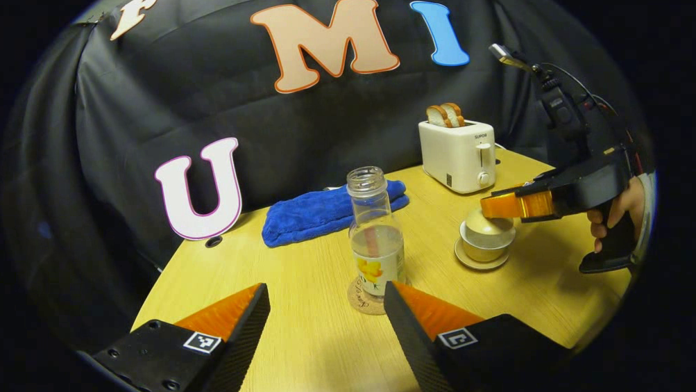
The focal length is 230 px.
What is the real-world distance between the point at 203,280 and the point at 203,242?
17.7 centimetres

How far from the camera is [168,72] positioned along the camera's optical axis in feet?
1.196

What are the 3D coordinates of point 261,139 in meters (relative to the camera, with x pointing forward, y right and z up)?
(0.533, -0.225, 0.169)

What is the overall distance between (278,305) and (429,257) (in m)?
0.246

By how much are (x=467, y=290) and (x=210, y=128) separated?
2.201ft

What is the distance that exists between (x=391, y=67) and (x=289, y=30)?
0.290 m

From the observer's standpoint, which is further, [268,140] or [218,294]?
[268,140]

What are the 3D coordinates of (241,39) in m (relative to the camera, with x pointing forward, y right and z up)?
(0.380, -0.258, 0.455)

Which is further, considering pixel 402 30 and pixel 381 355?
pixel 402 30

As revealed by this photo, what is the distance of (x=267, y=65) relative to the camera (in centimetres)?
43.7

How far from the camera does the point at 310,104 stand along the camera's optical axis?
51.3 centimetres

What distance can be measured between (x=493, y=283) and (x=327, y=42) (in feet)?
2.121

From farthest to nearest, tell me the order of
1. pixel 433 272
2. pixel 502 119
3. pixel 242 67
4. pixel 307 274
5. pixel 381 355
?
pixel 502 119, pixel 242 67, pixel 307 274, pixel 433 272, pixel 381 355

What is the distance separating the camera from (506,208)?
21.8 cm

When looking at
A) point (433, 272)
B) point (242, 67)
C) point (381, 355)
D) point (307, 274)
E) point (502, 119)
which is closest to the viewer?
point (381, 355)

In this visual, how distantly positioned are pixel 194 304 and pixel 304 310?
0.218 meters

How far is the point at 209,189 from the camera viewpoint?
1.828 feet

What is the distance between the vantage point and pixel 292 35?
15.68 inches

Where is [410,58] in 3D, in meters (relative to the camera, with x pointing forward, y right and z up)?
(0.503, 0.190, 0.439)

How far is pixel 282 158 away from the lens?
0.573 meters

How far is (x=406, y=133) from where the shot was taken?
2.007 feet

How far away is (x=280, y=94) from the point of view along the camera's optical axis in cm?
48.3

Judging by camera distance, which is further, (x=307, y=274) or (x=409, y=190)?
(x=409, y=190)
